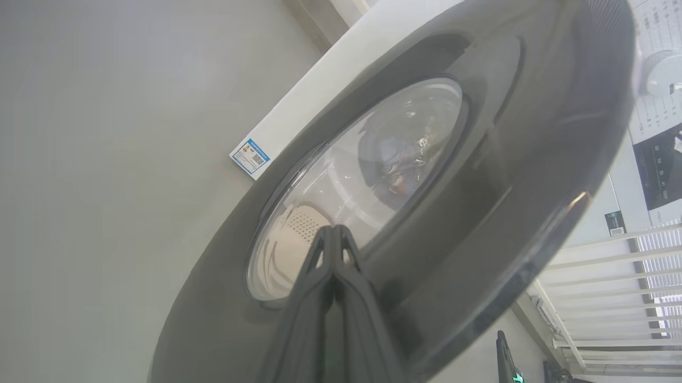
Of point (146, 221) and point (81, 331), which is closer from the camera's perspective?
point (81, 331)

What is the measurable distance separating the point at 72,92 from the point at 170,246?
36.9cm

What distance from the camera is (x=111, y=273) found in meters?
0.475

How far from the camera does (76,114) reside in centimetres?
49.6

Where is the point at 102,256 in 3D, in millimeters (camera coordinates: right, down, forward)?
(-464, 96, 475)

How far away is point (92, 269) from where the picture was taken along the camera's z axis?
0.458 metres

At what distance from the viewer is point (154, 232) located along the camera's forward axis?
55.6cm

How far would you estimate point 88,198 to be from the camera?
0.490 meters

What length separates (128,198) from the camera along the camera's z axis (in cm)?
54.2

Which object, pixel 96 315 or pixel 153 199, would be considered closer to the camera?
pixel 96 315

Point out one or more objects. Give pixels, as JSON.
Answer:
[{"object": "door", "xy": [480, 186]}, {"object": "blue sticker", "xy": [249, 157]}, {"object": "white railing", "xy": [613, 266]}]

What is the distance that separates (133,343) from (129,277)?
4.81 inches

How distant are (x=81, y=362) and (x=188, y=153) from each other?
0.461m

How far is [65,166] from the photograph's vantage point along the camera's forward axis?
0.478 meters

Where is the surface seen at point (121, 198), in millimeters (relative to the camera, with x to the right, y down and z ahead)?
(-474, -17, 531)

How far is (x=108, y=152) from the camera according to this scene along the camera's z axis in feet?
1.760

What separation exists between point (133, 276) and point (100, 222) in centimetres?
12.5
